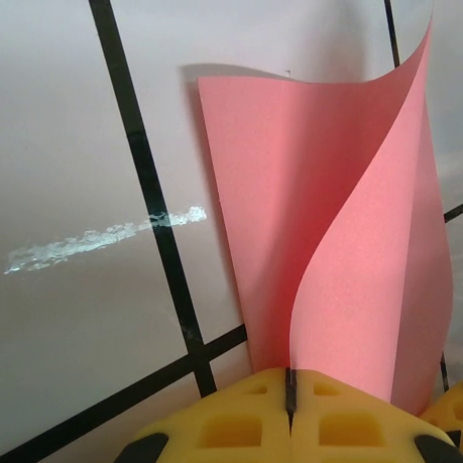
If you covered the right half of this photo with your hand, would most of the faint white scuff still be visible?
yes
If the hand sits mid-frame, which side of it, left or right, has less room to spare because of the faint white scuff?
left
